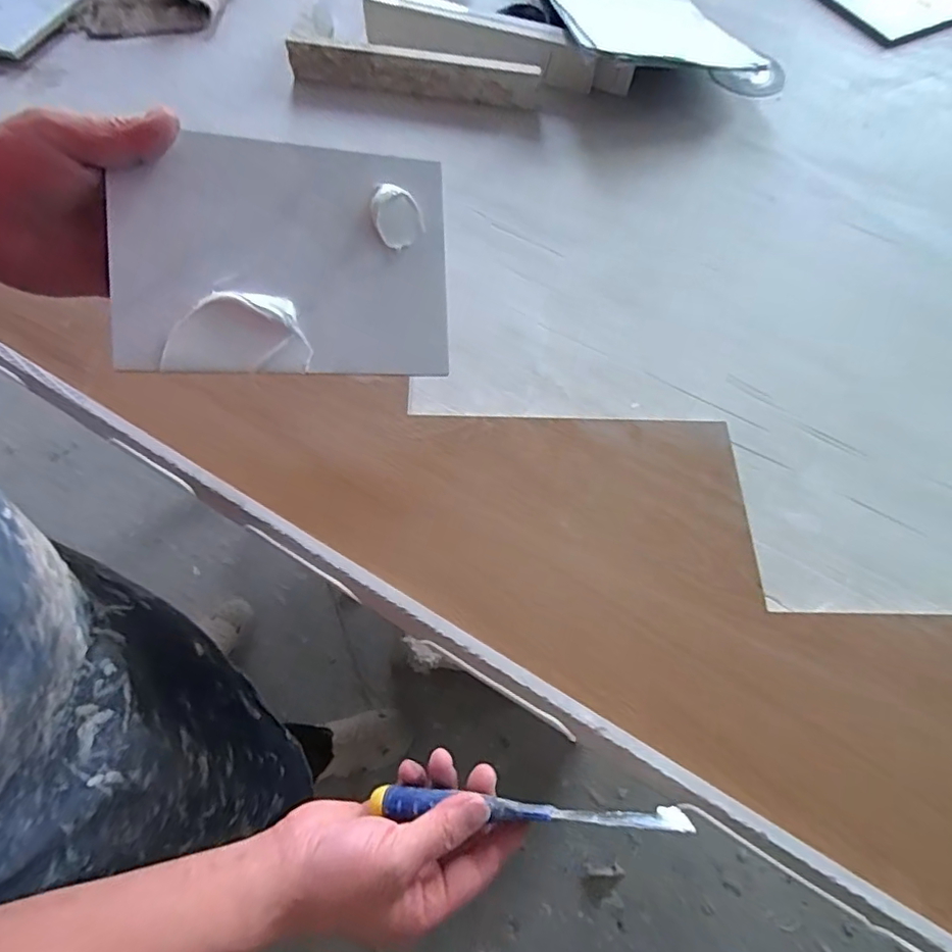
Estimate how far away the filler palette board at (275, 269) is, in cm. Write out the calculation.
Edge pixels: (108, 254), (445, 254)
Physical size ≈ 19.7 cm
Size in the image = 445 - 108 = 337 px
Focal length ≈ 570 px
Depth = focal length × physical size / size in the image = 570 × 19.7 / 337 = 33.3 cm
